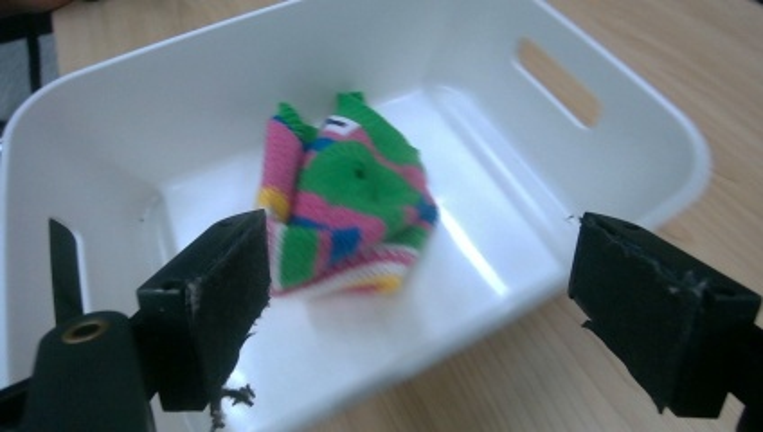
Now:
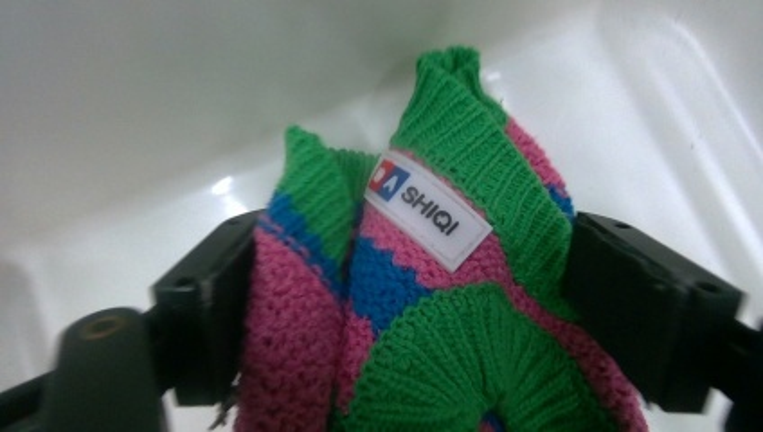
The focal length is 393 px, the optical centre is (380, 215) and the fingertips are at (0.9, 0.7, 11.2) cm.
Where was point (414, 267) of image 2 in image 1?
[333, 137]
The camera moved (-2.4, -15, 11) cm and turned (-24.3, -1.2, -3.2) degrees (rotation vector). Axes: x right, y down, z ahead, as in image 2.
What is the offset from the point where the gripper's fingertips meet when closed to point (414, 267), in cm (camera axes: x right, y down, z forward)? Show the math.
In image 1: (333, 137)
Lens distortion: small
With the camera's turn undone = (333, 137) rotated by (24.3, 1.2, 3.2) degrees = (343, -68)
Parallax in y = -68 − 267 = -335 px
Pixels from centre = -68 − 215 = -283 px
Depth = (focal length × move down − pixels from centre × move ahead) ÷ parallax = (393 × (-15) − (-283) × 11) ÷ (-335) = (-5895 − (-3113)) ÷ (-335) = -2782 ÷ (-335) = 8.3 cm
Right of the camera = (x − centre x) × depth ÷ focal length = (414 − 380) × 8.3 ÷ 393 = 0.7 cm
Down from the camera = (y − centre y) × depth ÷ focal length = (267 − 215) × 8.3 ÷ 393 = 1.1 cm
From the fingertips = (right, down, depth) − fingertips = (0.7, 1.1, 8.3) − (0.9, 0.7, 11.2) = (-0.2, 0.4, -2.9) cm
Between the fingers? maybe
